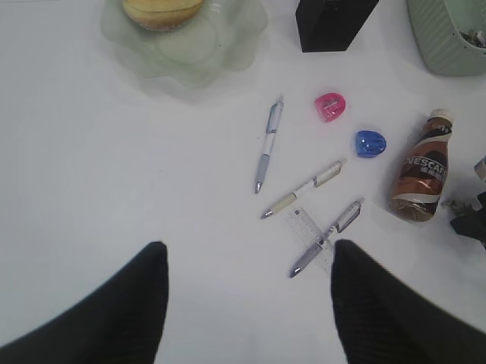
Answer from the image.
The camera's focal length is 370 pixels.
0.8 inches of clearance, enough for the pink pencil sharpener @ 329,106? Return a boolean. False
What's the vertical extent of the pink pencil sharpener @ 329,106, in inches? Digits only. 0.7
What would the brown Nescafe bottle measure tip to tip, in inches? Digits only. 6.5
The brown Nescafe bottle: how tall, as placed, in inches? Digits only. 2.3
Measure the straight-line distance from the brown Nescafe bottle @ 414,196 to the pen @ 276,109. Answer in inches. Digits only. 8.3
